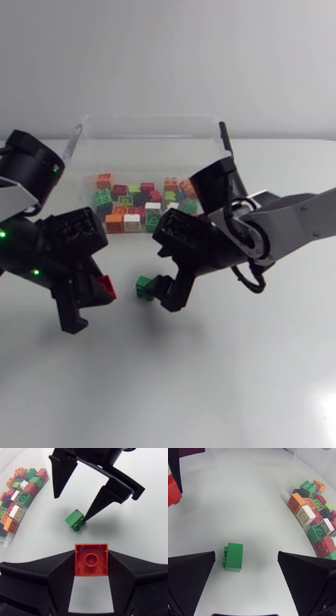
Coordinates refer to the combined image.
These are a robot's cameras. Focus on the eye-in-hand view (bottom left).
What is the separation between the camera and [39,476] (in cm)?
23.8

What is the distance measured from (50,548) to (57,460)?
0.549 ft

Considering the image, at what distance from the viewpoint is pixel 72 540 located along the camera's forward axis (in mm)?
213

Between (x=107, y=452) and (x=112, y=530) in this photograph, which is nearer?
(x=107, y=452)

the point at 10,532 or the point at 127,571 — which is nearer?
the point at 127,571

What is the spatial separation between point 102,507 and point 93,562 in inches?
2.76

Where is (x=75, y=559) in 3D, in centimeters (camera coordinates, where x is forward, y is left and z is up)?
(9.9, 0.8, -2.6)

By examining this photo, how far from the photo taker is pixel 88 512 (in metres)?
0.154

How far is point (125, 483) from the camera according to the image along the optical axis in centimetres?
11.5

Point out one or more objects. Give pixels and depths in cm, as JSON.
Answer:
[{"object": "red brick", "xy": [91, 559], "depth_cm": 10.2}]

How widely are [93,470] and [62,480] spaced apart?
5.57 inches

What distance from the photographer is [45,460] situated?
0.322m

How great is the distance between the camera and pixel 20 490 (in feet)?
0.664

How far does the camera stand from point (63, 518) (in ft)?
0.758

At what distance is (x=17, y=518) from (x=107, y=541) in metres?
0.225

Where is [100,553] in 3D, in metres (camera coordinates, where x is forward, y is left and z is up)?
(0.103, -0.016, -0.022)

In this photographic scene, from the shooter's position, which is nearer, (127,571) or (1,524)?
(127,571)

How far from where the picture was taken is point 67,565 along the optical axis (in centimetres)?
7.5
